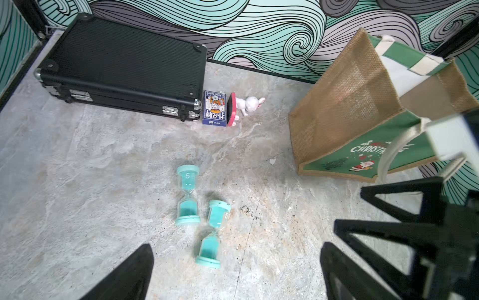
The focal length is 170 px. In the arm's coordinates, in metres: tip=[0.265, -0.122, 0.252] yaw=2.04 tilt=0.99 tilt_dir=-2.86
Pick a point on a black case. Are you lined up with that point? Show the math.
Black case: pixel (115, 65)
Where the gripper would land if lowered straight down: (200, 250)
Gap right in the picture ≈ -0.210 m
Gap up in the picture ≈ 0.320 m
Picture right, in the arm's axes = (cos(yaw), sin(yaw)) = (cos(2.04), sin(2.04)) = (-0.452, 0.892)
Picture up, in the arm's axes = (-sin(yaw), cos(yaw)) = (-0.892, -0.452)
Move = gap right × picture right + gap up × picture up = -0.210 × (-0.452, 0.892) + 0.320 × (-0.892, -0.452) = (-0.191, -0.332) m
New position = tip + move = (0.265, -0.122) + (-0.191, -0.332) = (0.074, -0.454) m
Length of the move = √((-0.191)² + (-0.332)²) = 0.383 m
Lined up (within 0.02 m)? 0.383 ≥ 0.02, so no
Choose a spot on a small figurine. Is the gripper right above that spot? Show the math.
Small figurine: pixel (248, 105)
Where the gripper would land if lowered straight down: (200, 250)
Gap right in the picture ≈ 0.094 m
Gap up in the picture ≈ 0.313 m
Picture right, in the arm's axes = (cos(yaw), sin(yaw)) = (cos(2.04), sin(2.04)) = (-0.452, 0.892)
Picture up, in the arm's axes = (-sin(yaw), cos(yaw)) = (-0.892, -0.452)
Move = gap right × picture right + gap up × picture up = 0.094 × (-0.452, 0.892) + 0.313 × (-0.892, -0.452) = (-0.322, -0.058) m
New position = tip + move = (0.265, -0.122) + (-0.322, -0.058) = (-0.057, -0.180) m
Length of the move = √((-0.322)² + (-0.058)²) = 0.327 m
Lined up (within 0.02 m)? 0.327 ≥ 0.02, so no
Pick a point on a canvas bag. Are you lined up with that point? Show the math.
Canvas bag: pixel (351, 115)
Where the gripper would land if lowered straight down: (200, 250)
Gap right in the picture ≈ 0.241 m
Gap up in the picture ≈ 0.202 m
Picture right, in the arm's axes = (cos(yaw), sin(yaw)) = (cos(2.04), sin(2.04)) = (-0.452, 0.892)
Picture up, in the arm's axes = (-sin(yaw), cos(yaw)) = (-0.892, -0.452)
Move = gap right × picture right + gap up × picture up = 0.241 × (-0.452, 0.892) + 0.202 × (-0.892, -0.452) = (-0.289, 0.124) m
New position = tip + move = (0.265, -0.122) + (-0.289, 0.124) = (-0.024, 0.002) m
Length of the move = √((-0.289)² + 0.124²) = 0.314 m
Lined up (within 0.02 m)? 0.314 ≥ 0.02, so no
